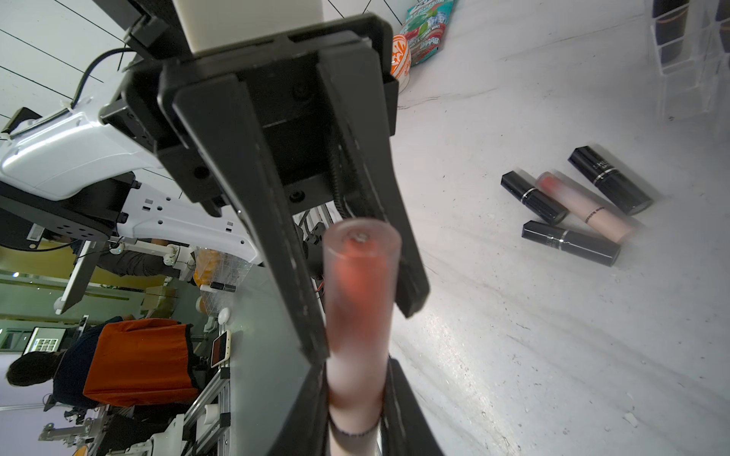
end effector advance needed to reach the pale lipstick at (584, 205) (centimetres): 17.2
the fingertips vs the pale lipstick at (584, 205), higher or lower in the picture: lower
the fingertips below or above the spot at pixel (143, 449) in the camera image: above
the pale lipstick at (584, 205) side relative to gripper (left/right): right
